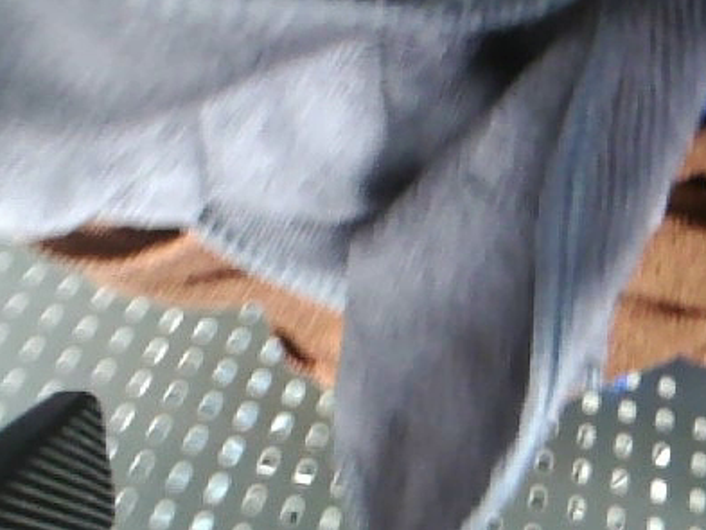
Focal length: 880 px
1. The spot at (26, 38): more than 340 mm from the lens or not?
Nope.
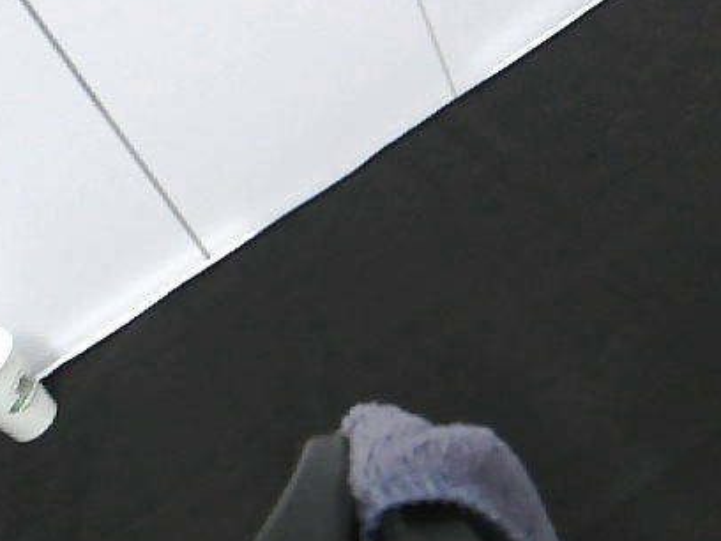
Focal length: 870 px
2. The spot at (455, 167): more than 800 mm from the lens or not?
Yep.
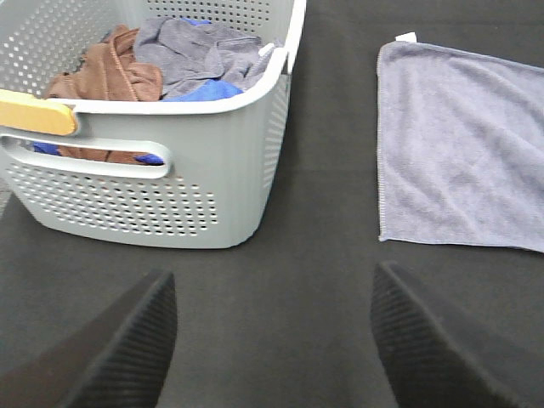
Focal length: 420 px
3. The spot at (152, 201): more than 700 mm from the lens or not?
Nope.
